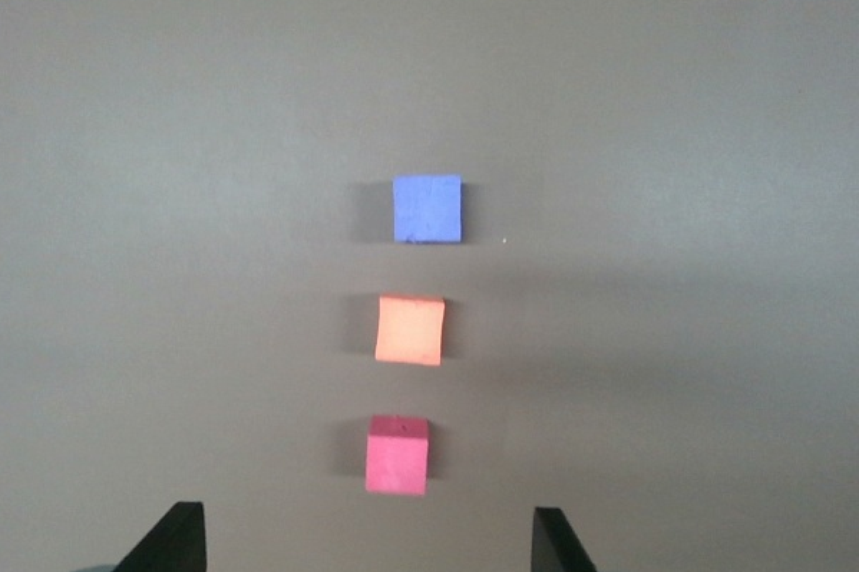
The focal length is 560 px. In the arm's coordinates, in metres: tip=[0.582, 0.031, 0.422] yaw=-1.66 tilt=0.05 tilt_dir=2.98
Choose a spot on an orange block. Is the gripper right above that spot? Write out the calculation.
Orange block: at (410, 321)
Where the gripper would land: (395, 339)
Error right in the image ~ 0.015 m
Error up in the image ~ 0.017 m
Image right, in the arm's axes = (cos(yaw), sin(yaw)) = (cos(-1.66), sin(-1.66)) = (-0.089, -0.996)
Image up, in the arm's axes = (-sin(yaw), cos(yaw)) = (0.996, -0.089)
Move = error right * image right + error up * image up = 0.015 * (-0.089, -0.996) + 0.017 * (0.996, -0.089) = (0.016, -0.016) m
Goal = tip + move = (0.582, 0.031) + (0.016, -0.016) = (0.598, 0.015) m
Length of the move = sqrt(0.016**2 + (-0.016)**2) = 0.023 m
Lined up (within 0.02 m)? 0.023 >= 0.02, so no
